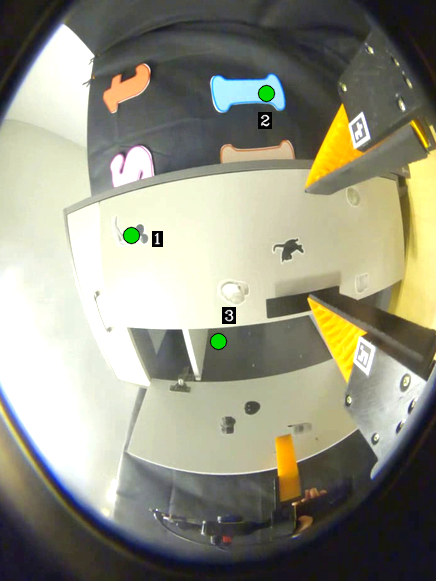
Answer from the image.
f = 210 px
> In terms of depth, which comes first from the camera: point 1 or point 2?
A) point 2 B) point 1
B)
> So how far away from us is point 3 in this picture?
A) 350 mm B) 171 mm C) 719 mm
C)
